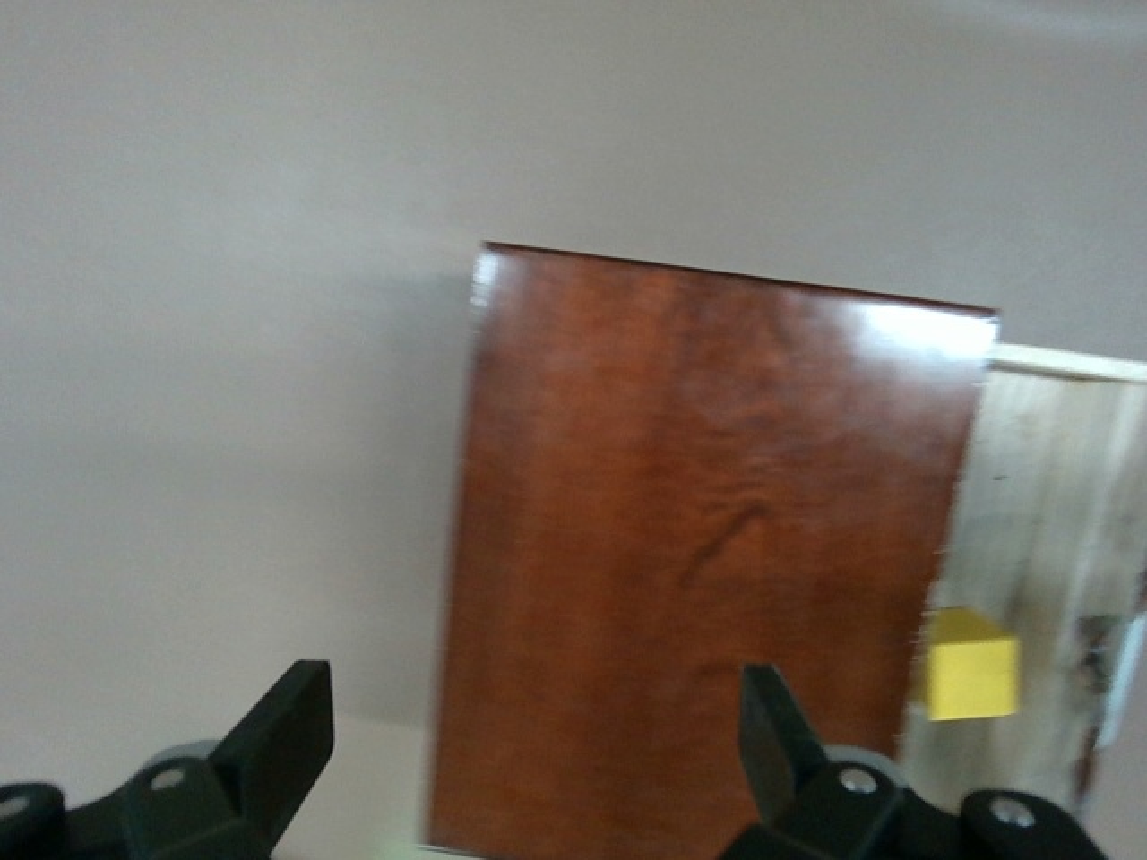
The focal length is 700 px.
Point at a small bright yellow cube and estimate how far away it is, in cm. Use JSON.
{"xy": [974, 654], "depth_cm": 40.9}
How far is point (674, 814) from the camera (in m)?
0.387
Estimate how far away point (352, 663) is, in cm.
61.4
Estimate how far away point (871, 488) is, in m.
0.354
